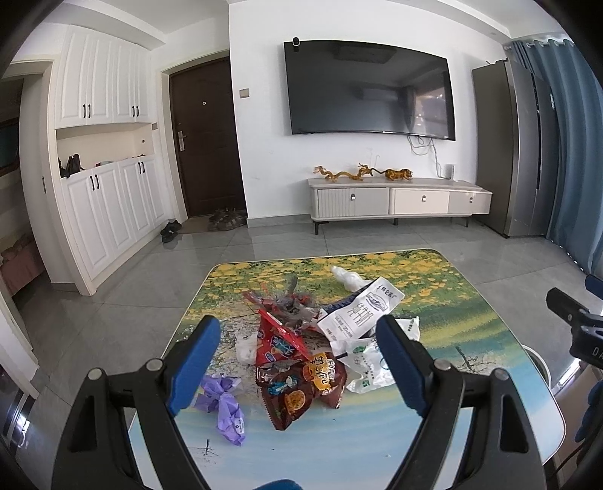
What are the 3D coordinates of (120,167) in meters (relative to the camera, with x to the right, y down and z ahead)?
(-1.663, -0.813, 1.569)

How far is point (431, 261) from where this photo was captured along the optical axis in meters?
0.50

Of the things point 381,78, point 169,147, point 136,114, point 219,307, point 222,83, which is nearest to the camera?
point 219,307

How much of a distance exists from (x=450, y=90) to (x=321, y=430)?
2.56 meters

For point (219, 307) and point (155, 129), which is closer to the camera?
point (219, 307)

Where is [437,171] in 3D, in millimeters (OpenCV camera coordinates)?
(1367, -811, 1874)

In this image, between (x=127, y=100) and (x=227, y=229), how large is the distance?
71.24 inches

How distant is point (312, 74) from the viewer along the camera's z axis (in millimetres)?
1466

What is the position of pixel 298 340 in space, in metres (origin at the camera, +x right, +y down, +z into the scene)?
(0.000, 0.106, 0.271)

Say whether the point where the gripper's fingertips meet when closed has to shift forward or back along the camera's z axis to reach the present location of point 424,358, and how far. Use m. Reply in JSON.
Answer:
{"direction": "back", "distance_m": 0.060}

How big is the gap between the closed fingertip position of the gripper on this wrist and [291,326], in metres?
0.21

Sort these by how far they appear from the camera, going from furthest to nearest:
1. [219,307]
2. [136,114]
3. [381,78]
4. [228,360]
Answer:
1. [136,114]
2. [381,78]
3. [219,307]
4. [228,360]

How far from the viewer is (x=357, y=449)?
0.17 metres

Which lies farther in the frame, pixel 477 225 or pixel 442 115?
pixel 477 225

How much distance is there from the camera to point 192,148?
2.35 m

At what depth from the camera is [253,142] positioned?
1809 mm

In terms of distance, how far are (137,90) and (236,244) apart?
6.903ft

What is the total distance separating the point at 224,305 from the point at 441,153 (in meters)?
2.31

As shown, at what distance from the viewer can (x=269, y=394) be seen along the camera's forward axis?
0.767 feet

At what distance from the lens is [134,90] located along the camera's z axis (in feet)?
4.96

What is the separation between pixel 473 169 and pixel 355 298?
251.5 centimetres

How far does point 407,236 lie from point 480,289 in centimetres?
80.6

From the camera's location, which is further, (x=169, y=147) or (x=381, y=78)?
(x=169, y=147)

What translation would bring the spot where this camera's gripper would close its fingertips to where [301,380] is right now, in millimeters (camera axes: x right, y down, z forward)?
(4, 109, 106)

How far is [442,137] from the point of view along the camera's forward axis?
65.37 inches

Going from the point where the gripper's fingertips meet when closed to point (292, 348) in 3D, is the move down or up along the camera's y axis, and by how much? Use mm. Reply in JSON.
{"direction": "down", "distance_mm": 83}

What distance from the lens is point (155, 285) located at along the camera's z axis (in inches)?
54.73
